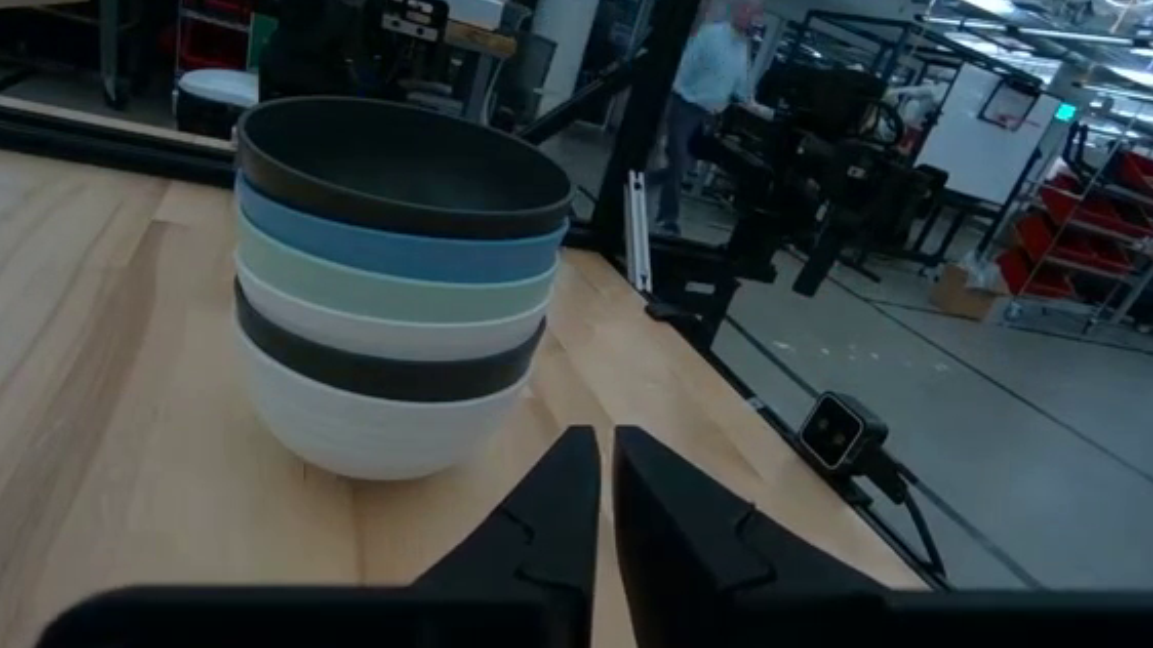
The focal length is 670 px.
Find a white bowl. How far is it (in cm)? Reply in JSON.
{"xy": [374, 439], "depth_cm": 29.1}
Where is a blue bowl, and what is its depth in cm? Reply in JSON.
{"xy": [415, 257], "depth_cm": 25.2}
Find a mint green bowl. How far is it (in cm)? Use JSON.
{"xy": [351, 290], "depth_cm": 25.7}
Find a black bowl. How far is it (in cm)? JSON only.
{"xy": [374, 165], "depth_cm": 35.2}
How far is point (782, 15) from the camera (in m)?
4.91
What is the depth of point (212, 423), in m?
0.34
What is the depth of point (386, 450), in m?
0.29
